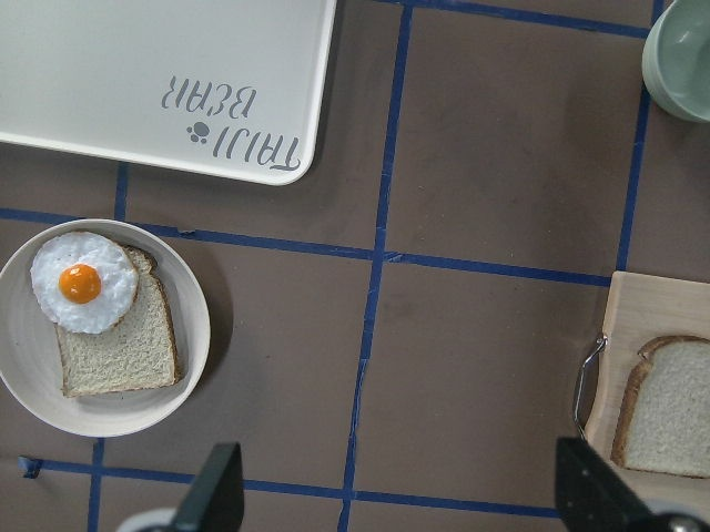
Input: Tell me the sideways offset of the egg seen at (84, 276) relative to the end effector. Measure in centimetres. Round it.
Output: left by 25
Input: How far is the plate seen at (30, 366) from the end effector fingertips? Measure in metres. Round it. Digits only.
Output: 0.44
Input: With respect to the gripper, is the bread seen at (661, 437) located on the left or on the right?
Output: right
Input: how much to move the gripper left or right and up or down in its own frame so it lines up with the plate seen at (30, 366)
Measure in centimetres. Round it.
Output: left by 31, down by 7
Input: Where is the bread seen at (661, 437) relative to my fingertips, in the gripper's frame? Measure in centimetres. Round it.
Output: right by 28, down by 14, forward by 32
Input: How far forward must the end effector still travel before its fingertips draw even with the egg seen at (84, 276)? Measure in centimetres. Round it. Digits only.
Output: 29
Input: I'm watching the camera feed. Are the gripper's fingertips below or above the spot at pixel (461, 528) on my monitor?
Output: Above.
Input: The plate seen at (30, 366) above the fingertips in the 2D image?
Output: Yes.
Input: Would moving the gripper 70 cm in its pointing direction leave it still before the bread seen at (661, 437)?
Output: No.
